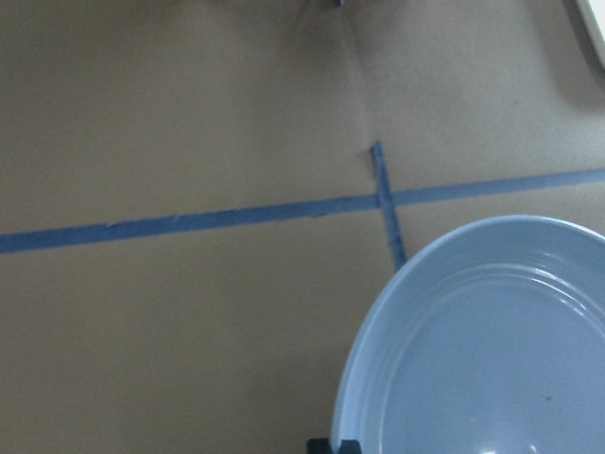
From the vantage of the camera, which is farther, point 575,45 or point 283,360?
point 575,45

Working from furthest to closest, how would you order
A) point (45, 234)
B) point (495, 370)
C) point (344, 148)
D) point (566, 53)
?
point (566, 53) → point (344, 148) → point (45, 234) → point (495, 370)

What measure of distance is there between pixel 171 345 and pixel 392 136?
20.8 centimetres

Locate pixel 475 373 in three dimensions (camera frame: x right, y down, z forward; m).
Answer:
(0.081, 0.067, 0.205)

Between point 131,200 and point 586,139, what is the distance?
0.373 meters

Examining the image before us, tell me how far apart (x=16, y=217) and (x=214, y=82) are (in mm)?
144

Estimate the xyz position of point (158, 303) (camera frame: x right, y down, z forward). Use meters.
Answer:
(-0.081, 0.041, 0.246)

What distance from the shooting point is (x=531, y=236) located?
205 millimetres

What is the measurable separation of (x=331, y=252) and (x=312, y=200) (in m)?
0.037

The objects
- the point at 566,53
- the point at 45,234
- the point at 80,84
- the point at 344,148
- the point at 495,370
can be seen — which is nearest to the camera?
the point at 495,370

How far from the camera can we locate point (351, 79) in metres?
0.327

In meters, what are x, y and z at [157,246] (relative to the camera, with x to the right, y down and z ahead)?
(-0.084, 0.010, 0.254)

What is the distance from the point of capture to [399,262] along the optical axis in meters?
0.298

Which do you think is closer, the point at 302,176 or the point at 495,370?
the point at 495,370

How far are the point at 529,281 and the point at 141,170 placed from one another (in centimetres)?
22.2

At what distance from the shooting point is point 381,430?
0.181 m

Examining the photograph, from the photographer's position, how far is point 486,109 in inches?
14.10

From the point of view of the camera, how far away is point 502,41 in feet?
1.265

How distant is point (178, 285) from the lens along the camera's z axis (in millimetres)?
252

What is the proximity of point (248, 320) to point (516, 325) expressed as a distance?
14.3cm

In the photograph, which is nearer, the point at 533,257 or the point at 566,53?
the point at 533,257

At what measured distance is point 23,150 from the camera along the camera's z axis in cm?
24.8

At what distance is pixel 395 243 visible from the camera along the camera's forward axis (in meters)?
0.300
